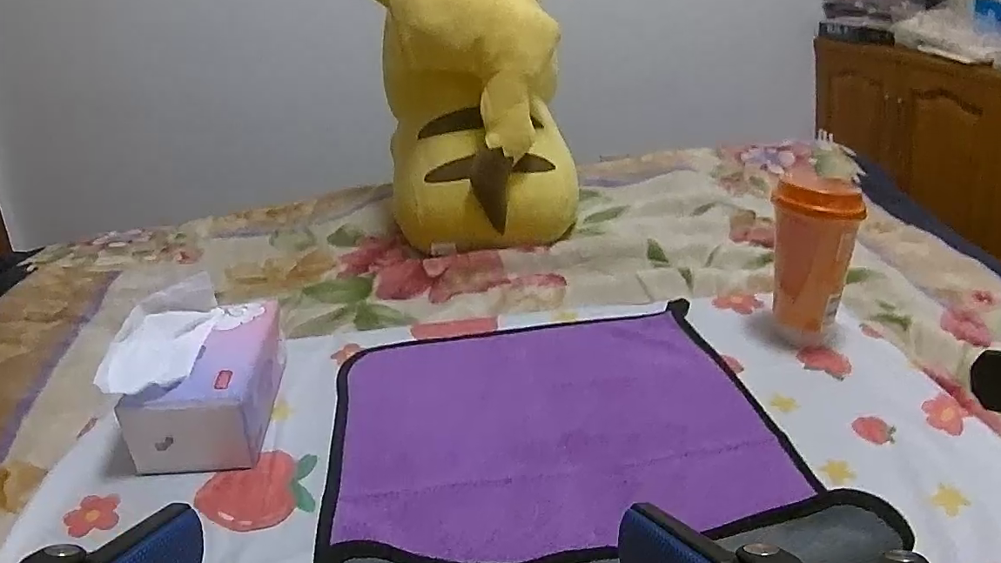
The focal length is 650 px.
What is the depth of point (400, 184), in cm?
78.8
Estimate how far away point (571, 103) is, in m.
1.689
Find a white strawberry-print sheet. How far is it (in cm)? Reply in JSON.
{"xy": [866, 418], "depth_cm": 38.2}
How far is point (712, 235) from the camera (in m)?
0.758
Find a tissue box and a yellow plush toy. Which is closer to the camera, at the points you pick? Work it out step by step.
Tissue box: pixel (208, 423), depth ≈ 40.3 cm
Yellow plush toy: pixel (484, 164), depth ≈ 70.0 cm
Comparison: 40.3 < 70.0
Closer to the camera: tissue box
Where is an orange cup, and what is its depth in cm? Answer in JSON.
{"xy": [817, 211], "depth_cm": 41.5}
